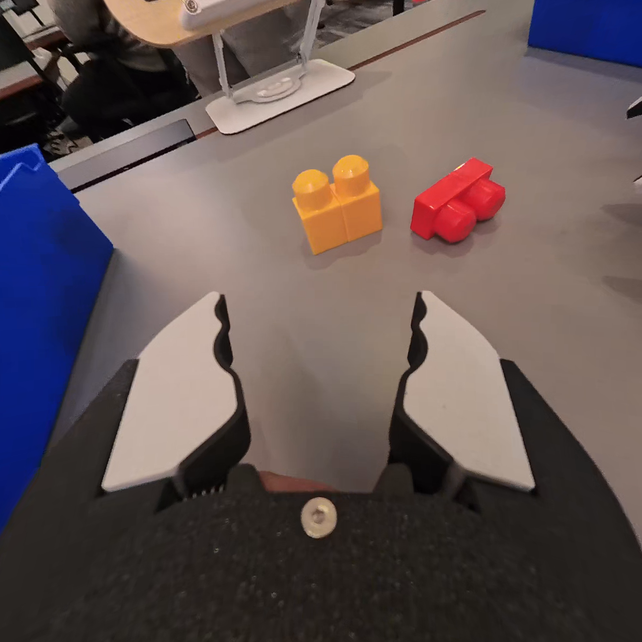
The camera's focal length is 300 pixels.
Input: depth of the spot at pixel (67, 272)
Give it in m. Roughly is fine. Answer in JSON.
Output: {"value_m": 0.25}
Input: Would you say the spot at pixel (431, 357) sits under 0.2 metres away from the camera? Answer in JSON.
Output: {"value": true}
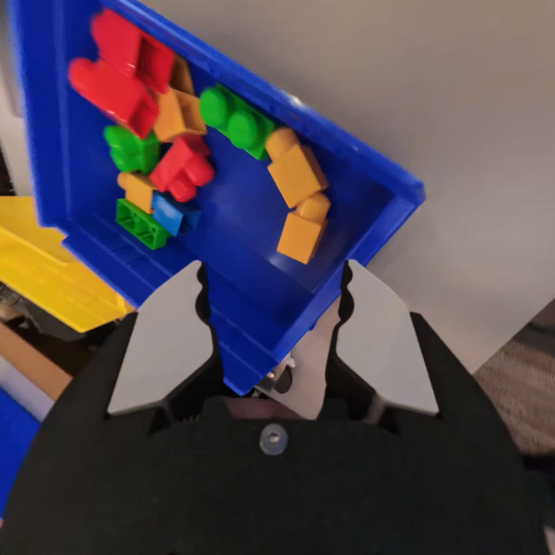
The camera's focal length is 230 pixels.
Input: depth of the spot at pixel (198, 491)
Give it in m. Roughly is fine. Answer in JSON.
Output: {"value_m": 0.04}
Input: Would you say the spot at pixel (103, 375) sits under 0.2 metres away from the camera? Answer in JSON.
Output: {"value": true}
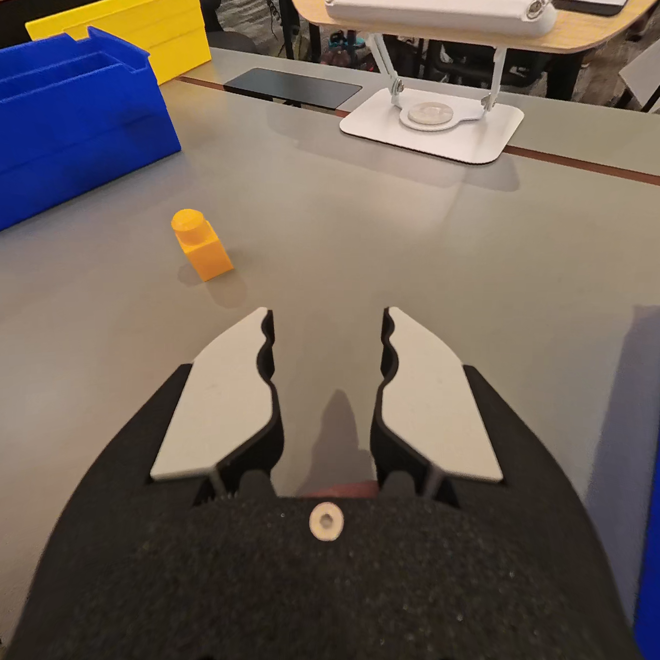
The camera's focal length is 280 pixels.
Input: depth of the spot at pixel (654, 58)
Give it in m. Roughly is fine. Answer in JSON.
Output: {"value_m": 1.34}
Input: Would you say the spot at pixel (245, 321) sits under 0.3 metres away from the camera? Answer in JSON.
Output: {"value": true}
